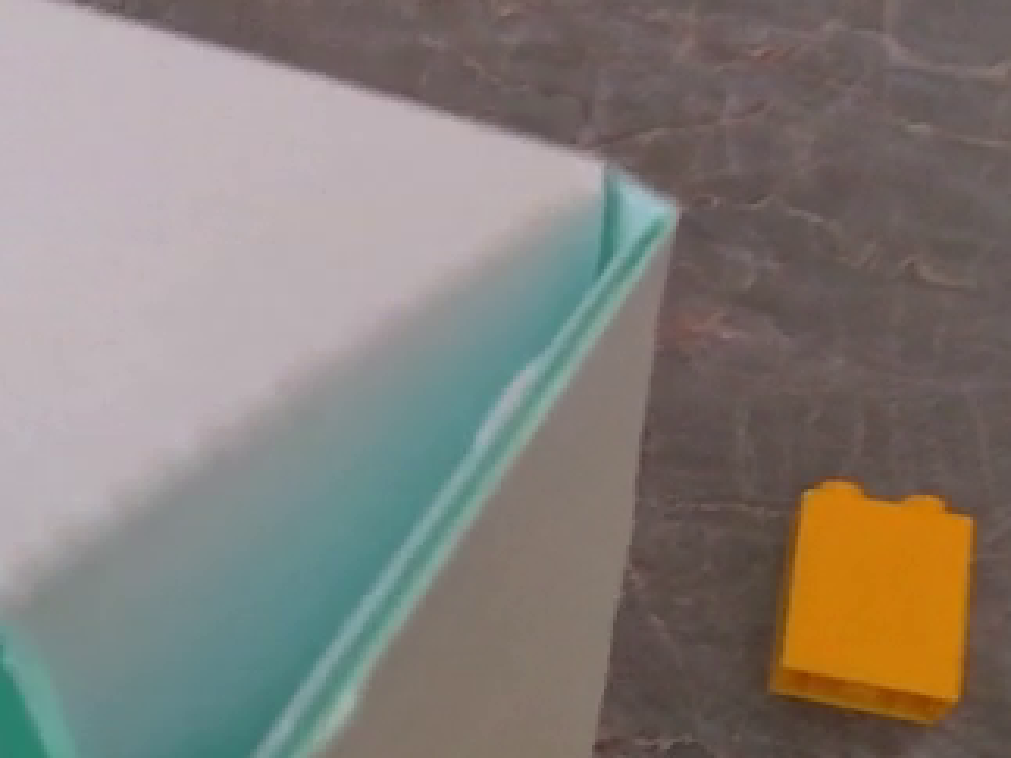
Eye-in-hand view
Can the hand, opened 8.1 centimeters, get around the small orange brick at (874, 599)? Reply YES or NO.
YES

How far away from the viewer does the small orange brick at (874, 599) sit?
0.231 meters

